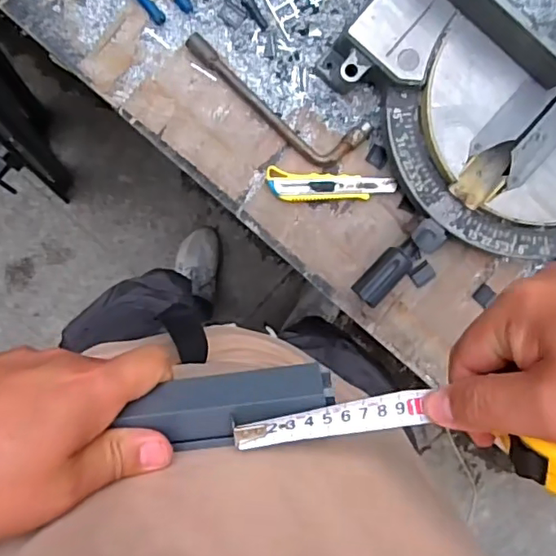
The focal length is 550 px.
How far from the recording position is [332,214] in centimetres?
73.2

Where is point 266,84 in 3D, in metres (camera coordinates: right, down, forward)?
(-0.016, -0.255, 0.713)

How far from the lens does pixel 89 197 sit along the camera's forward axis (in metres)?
1.391

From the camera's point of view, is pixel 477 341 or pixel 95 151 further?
pixel 95 151

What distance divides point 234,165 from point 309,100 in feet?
0.426

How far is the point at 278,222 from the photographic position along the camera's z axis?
72.5 cm

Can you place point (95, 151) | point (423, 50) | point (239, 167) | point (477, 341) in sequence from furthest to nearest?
point (95, 151) > point (239, 167) > point (423, 50) > point (477, 341)

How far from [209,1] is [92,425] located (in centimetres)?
60.5

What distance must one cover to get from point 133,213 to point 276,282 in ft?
1.368

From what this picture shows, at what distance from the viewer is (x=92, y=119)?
1354 millimetres

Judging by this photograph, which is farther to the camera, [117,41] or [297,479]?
[117,41]

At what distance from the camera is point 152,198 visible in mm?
1421

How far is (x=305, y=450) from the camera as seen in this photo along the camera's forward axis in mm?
317

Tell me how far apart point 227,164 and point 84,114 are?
0.806 m

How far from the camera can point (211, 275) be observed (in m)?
1.357

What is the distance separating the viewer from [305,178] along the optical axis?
2.344ft

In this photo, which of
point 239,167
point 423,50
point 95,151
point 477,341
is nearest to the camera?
point 477,341

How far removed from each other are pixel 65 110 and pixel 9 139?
493 millimetres

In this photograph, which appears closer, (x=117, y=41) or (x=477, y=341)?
(x=477, y=341)

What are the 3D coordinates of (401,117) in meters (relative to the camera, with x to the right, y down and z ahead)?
(0.150, -0.196, 0.673)

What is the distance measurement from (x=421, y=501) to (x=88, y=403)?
244 millimetres

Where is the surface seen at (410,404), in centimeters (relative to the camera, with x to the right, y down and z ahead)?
(7.1, 6.8, 30.7)

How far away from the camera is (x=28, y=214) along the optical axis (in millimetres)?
1377
